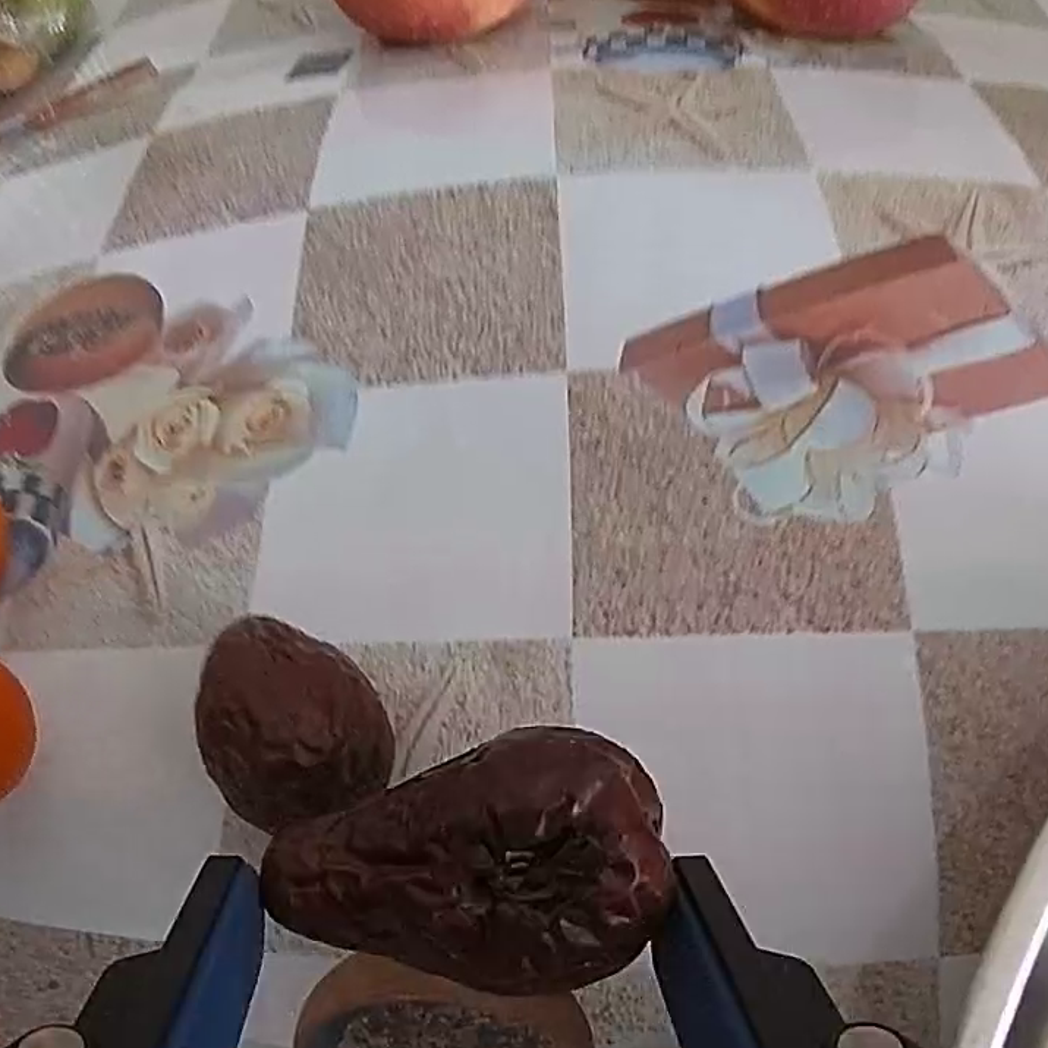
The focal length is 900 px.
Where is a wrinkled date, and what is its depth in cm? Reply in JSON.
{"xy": [513, 866], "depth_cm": 10.5}
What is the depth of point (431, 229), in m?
0.21
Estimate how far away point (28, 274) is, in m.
0.24
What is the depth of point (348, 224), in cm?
21.8
